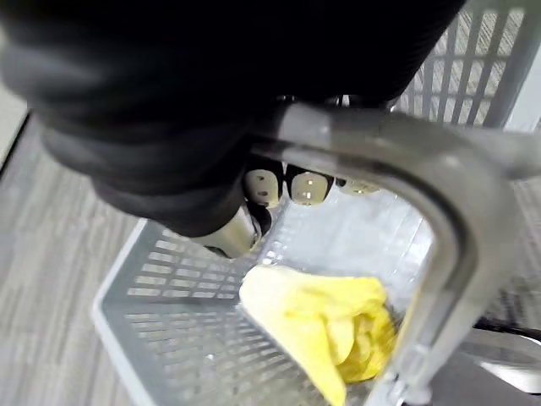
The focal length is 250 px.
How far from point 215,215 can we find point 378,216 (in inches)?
12.58

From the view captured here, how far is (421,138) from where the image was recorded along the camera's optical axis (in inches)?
2.00

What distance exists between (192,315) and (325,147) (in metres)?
0.316

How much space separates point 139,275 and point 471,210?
0.302 metres

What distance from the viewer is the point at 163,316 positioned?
296 millimetres

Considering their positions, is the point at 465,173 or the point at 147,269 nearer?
the point at 465,173

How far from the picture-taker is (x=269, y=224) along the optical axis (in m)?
0.126

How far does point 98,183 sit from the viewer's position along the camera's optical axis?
6.7 cm

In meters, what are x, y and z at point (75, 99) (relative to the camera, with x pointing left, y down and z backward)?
(0.033, -0.020, -0.044)

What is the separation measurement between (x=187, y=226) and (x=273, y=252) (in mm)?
337

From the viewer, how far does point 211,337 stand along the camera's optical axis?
30.7 centimetres

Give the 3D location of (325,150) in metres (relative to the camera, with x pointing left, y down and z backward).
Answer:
(-0.015, -0.015, -0.063)

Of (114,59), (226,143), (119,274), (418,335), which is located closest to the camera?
(114,59)

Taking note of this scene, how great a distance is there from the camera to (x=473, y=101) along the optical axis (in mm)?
217

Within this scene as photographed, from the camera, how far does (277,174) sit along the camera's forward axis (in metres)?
0.097

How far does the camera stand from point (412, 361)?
106mm

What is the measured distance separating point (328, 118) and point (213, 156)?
2.8 cm

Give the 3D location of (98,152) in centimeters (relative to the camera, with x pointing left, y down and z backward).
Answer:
(3.6, -1.3, -5.5)

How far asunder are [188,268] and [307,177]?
27.2 cm

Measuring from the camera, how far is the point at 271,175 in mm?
95

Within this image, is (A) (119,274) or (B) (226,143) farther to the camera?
(A) (119,274)

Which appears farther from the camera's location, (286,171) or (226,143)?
(286,171)

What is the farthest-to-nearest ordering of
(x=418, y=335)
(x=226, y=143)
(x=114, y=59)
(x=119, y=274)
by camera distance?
(x=119, y=274) > (x=418, y=335) > (x=226, y=143) > (x=114, y=59)
